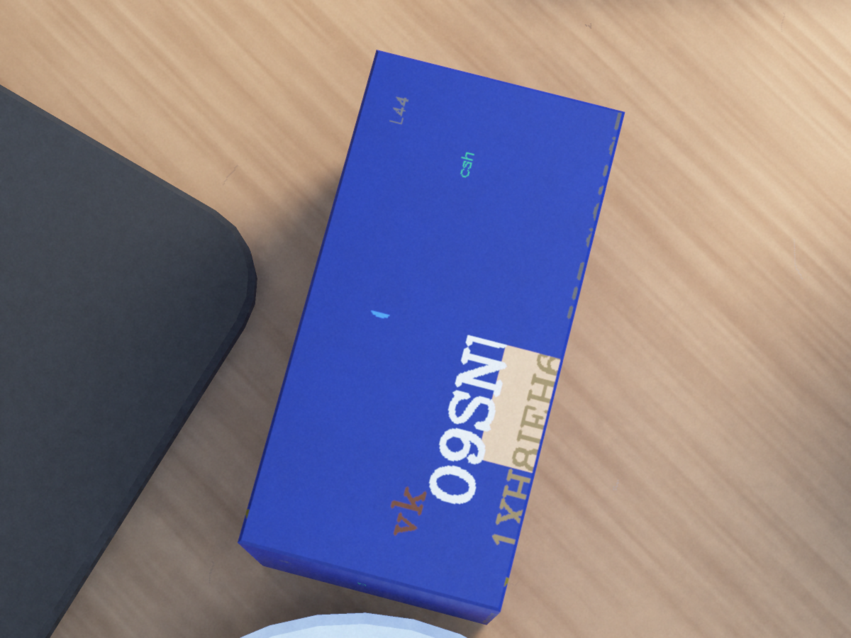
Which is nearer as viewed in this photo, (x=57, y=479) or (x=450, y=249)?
(x=450, y=249)

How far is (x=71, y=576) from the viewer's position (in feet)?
1.690

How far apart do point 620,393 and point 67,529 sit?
0.167 meters

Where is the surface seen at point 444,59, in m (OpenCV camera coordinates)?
(0.006, -0.081, 0.559)

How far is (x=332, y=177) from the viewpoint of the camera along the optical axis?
21.69 inches

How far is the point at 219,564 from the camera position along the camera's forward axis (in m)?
0.526

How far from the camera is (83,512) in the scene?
51.9 centimetres

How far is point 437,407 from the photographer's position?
0.454 metres

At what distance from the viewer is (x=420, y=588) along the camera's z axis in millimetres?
445

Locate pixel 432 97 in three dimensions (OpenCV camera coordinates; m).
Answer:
(0.002, -0.058, 0.471)

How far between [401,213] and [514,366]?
4.9cm

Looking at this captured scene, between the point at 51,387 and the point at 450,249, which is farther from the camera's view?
the point at 51,387

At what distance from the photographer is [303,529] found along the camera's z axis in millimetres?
447

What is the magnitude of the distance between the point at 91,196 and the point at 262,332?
0.066m

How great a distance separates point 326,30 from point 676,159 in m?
0.116

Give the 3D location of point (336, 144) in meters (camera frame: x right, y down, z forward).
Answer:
(-0.027, -0.054, 0.553)

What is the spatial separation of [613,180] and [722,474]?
0.096 m

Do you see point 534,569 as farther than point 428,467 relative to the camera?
Yes

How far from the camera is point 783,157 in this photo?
0.554m

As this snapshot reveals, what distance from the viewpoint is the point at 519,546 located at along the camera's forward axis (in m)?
0.528

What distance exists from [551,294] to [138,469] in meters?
0.140
